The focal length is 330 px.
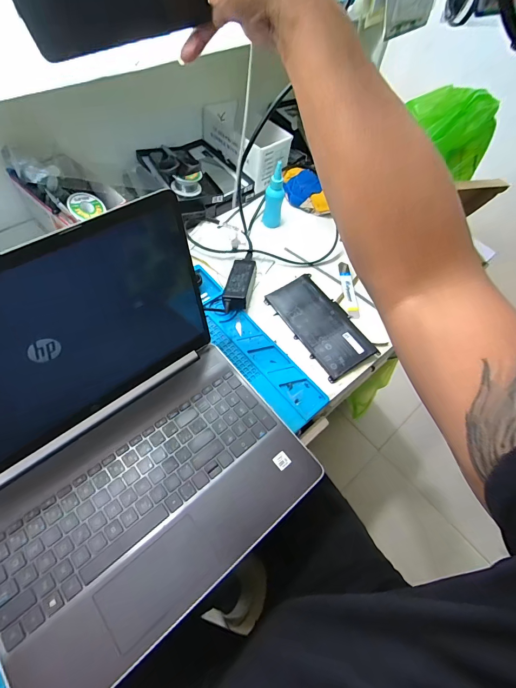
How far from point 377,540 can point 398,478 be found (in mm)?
232

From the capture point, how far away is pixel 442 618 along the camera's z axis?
20.9cm

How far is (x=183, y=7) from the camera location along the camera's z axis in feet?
1.00

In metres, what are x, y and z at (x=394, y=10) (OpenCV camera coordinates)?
(0.148, -0.361, 0.355)

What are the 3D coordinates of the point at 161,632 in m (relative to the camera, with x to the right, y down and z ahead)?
(-0.097, 0.289, 0.330)

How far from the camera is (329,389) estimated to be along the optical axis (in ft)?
1.60

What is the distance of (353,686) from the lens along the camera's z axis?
224 mm

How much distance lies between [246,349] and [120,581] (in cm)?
31.6

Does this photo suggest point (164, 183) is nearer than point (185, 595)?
No

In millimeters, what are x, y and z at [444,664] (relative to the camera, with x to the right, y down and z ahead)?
(115, 197, 202)

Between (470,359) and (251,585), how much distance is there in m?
0.85

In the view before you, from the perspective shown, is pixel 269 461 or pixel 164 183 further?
pixel 164 183

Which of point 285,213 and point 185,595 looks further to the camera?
point 285,213

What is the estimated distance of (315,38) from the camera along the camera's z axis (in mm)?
246

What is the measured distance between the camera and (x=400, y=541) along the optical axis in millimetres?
1106

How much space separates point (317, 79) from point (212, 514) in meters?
0.44

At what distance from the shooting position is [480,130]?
573mm

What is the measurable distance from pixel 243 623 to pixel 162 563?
618 millimetres

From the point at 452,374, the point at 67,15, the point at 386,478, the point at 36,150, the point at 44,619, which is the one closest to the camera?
the point at 452,374

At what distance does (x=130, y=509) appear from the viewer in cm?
37.3

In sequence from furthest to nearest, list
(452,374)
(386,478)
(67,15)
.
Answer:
(386,478) → (67,15) → (452,374)

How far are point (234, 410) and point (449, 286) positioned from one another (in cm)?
29.4

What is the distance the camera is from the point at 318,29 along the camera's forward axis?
244mm
